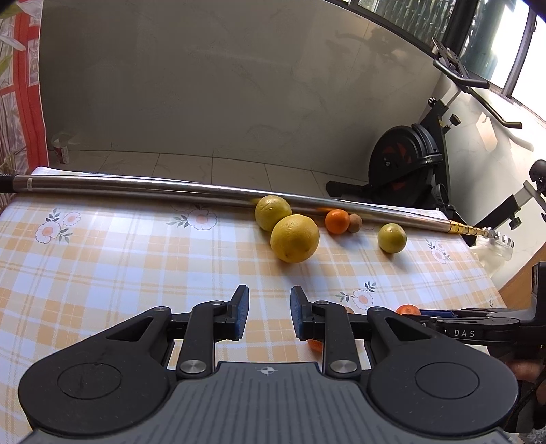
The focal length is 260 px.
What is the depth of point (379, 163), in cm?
129.1
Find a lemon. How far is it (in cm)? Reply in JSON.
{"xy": [294, 238], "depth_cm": 27.8}
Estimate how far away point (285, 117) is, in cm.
125.8
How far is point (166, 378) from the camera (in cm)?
5.3
